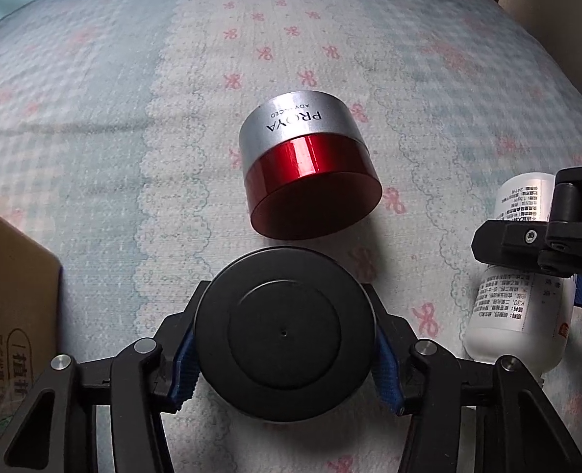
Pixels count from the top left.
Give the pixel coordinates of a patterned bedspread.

(189, 109)

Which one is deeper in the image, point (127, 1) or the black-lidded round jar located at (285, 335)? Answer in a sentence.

Point (127, 1) sits farther back.

